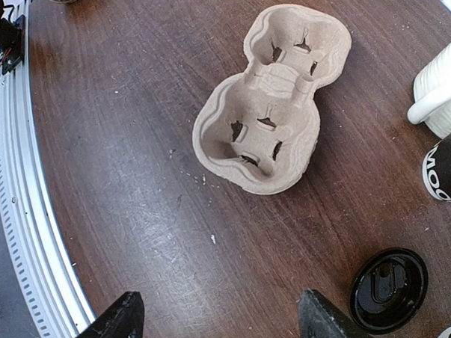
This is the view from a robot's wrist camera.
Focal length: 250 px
**Question:** Would cropping away the right half of the photo leave the lid at [390, 286] in it?
**Answer:** No

**Question:** Gripper's trailing side when heading for the lid at [390, 286], camera view: right or left?
**Answer:** Left

